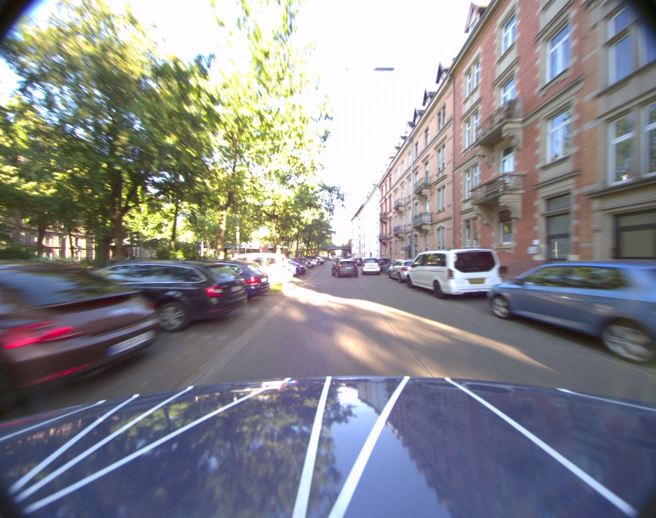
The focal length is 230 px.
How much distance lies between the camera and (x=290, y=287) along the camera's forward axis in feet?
44.0

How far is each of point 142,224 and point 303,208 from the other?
73.7ft

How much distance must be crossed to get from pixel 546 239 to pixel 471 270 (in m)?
5.98

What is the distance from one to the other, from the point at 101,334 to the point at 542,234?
15.1 meters

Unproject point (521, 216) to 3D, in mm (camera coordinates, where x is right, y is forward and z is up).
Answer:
(9874, 11807, 2302)

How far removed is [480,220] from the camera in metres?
15.1

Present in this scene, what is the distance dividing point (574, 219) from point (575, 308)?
8.15 meters

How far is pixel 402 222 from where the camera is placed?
1283 inches

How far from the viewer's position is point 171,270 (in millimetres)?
5037

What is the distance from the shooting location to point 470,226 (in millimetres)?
16343

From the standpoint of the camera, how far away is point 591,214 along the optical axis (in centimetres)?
867

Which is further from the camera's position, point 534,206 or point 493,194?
point 493,194

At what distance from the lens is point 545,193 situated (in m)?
10.5

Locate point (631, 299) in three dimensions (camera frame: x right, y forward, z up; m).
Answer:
(4.37, 3.34, -0.55)

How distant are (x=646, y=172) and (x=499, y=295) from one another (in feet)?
23.1

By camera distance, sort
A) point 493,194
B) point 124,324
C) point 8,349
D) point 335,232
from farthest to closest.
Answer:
1. point 335,232
2. point 493,194
3. point 124,324
4. point 8,349

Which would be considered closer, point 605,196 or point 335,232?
point 605,196

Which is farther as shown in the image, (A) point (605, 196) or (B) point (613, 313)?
(A) point (605, 196)

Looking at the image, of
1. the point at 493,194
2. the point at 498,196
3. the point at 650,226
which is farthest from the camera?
the point at 493,194

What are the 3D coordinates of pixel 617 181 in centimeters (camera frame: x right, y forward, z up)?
(1083, 865, 300)

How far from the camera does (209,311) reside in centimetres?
467

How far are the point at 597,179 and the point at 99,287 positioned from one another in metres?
14.6

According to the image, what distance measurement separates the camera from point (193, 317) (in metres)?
4.65
